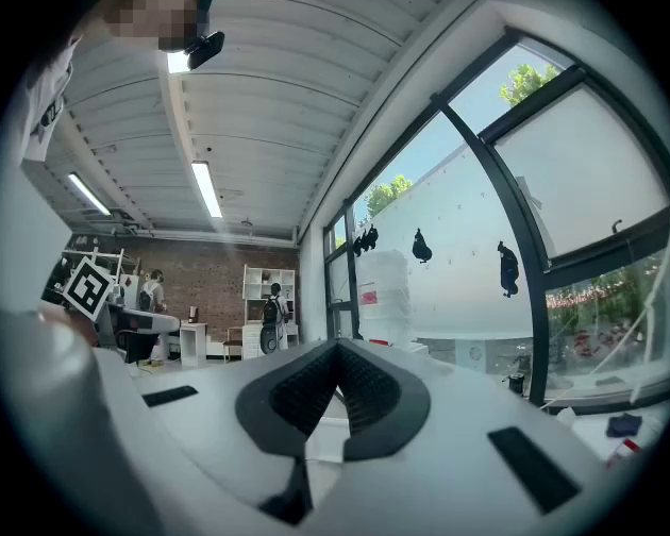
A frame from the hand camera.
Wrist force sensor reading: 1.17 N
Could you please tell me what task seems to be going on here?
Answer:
No clear task can be made out.
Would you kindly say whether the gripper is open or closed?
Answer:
It looks closed, with the fingertips meeting.
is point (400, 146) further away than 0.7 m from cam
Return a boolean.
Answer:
True
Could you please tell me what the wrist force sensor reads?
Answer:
1.17 N
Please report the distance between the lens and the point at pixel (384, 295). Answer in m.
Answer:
The estimated depth of the point at pixel (384, 295) from the camera is 0.70 m.
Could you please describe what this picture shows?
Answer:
A fisheye view from a gripper shows a bright room with large dark-framed windows, a brick wall at the back, white furniture and a few people.
